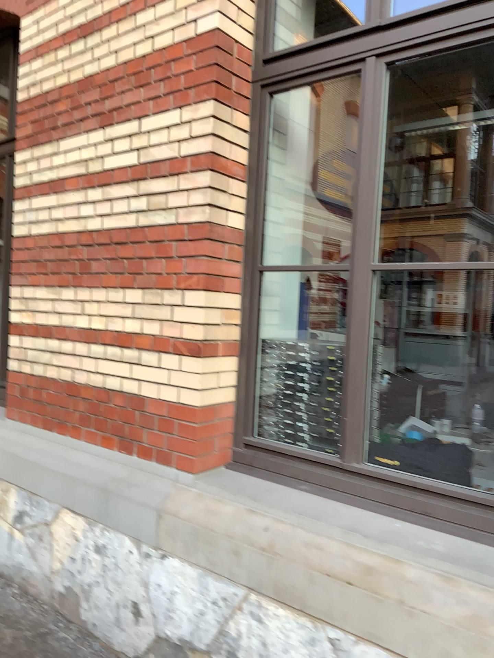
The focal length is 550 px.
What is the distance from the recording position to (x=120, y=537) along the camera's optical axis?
2.45m

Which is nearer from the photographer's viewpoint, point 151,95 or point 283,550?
point 283,550

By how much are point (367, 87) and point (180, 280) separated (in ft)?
3.57

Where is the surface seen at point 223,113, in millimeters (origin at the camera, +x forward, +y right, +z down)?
(2293, -93, -877)

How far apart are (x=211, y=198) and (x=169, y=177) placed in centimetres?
23

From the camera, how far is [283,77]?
231 centimetres

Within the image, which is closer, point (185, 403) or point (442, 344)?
point (185, 403)

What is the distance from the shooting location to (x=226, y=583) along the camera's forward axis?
203 centimetres

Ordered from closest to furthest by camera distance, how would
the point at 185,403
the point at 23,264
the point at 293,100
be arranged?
the point at 185,403 < the point at 293,100 < the point at 23,264

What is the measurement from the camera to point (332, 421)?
2352 millimetres

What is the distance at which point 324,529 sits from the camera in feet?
6.11

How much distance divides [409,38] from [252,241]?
964mm

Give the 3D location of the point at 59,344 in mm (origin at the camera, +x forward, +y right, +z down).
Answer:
(2889, -988, 120)

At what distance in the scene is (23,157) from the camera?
10.4 ft

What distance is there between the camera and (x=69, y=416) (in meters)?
2.86

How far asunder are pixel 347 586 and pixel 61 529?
1582 mm

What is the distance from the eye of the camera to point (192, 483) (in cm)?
225

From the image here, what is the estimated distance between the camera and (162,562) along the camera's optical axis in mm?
2258

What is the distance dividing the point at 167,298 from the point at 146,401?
48 cm

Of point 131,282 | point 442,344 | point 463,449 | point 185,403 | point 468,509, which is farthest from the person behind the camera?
point 442,344

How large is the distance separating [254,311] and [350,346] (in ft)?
1.49

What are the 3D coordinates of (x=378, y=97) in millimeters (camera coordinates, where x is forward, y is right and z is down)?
(2086, 505, -857)

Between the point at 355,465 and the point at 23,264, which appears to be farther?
the point at 23,264
